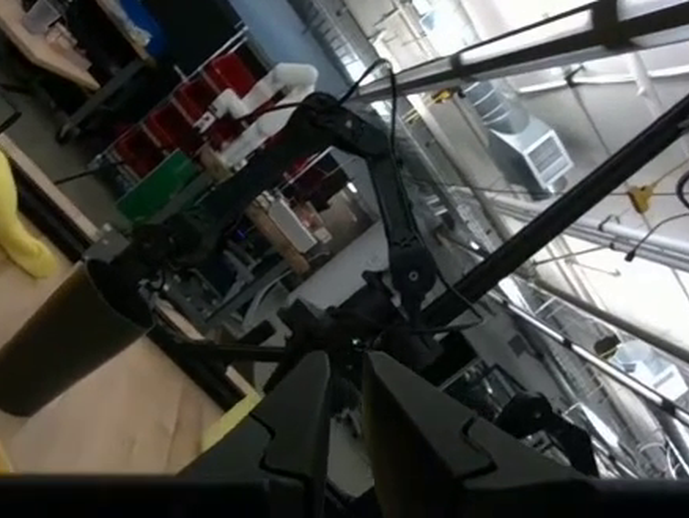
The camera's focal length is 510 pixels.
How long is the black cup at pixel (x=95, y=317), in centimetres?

14 centimetres.

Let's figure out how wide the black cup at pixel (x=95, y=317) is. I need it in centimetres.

6 centimetres.

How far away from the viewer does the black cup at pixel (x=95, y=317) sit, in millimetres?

390 millimetres.

